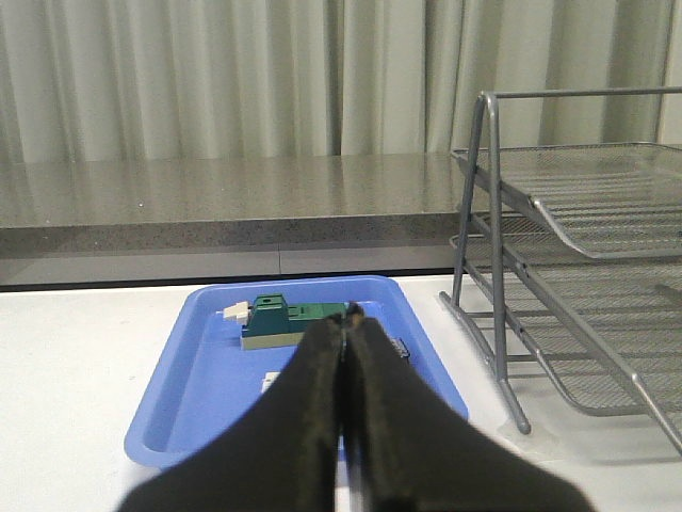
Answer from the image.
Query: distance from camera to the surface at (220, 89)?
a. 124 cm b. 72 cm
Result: a. 124 cm
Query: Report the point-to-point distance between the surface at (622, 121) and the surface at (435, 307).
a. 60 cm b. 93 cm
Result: b. 93 cm
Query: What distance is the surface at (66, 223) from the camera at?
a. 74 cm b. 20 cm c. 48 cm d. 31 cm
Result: a. 74 cm
